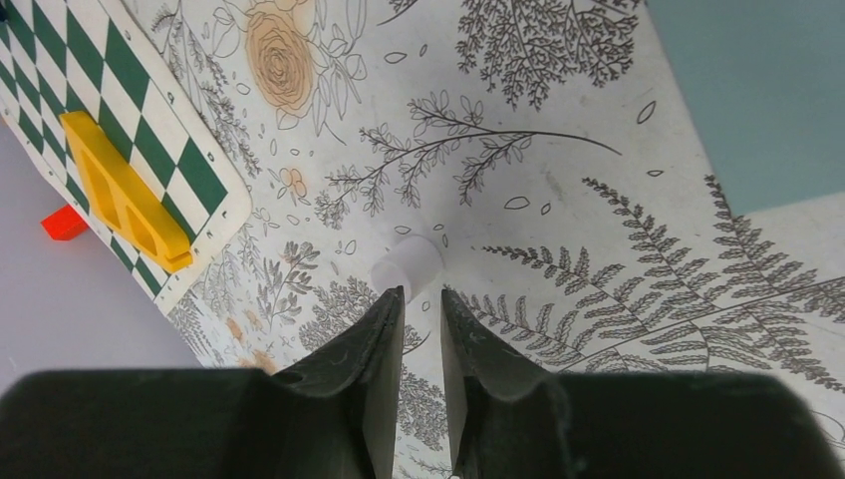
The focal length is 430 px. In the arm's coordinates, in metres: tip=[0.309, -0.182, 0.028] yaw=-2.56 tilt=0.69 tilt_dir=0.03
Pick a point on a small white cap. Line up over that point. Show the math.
Small white cap: at (409, 266)
Spot straight below the gripper: (446, 273)
Offset right in the picture ≈ -0.010 m
Offset up in the picture ≈ 0.005 m
Picture right, in the arm's axes = (cos(yaw), sin(yaw)) = (cos(-2.56), sin(-2.56)) = (-0.836, -0.549)
Picture up, in the arm's axes = (-sin(yaw), cos(yaw)) = (0.549, -0.836)
Move = offset right × picture right + offset up × picture up = -0.010 × (-0.836, -0.549) + 0.005 × (0.549, -0.836) = (0.011, 0.001) m
New position = tip + move = (0.309, -0.182) + (0.011, 0.001) = (0.320, -0.181) m
Distance to move = √(0.011² + 0.001²) = 0.011 m
Lined up before the move (within 0.02 m)? 0.011 < 0.02, so yes
